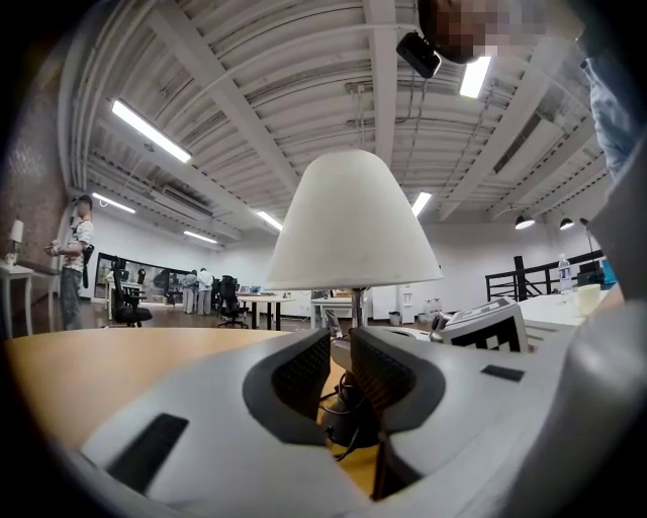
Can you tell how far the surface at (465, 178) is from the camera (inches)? 85.7 in
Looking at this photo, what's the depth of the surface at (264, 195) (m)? 3.007 m
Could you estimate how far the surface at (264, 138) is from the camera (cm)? 153.3 cm
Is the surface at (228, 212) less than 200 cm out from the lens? no
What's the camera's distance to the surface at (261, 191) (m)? 2.874 m
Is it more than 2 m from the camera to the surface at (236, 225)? yes
